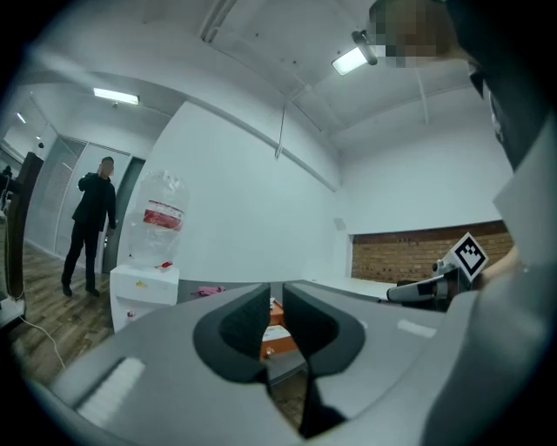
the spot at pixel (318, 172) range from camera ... 1.59 meters
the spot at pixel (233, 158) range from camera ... 0.96 meters
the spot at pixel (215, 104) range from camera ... 0.84 meters
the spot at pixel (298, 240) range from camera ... 1.30 meters
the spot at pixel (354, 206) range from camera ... 1.73 meters
